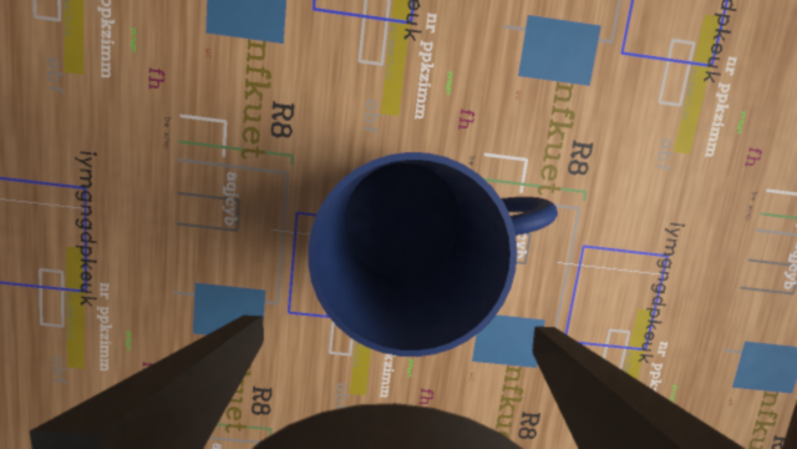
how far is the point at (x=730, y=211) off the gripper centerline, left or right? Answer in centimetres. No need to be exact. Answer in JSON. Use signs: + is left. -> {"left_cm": -24}
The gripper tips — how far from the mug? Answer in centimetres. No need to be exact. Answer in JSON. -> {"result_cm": 14}
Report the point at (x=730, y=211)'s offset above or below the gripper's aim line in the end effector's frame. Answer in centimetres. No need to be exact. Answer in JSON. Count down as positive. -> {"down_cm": -2}
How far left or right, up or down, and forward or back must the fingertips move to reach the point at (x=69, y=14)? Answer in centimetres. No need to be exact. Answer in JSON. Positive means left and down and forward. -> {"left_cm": 22, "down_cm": -15, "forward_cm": 14}
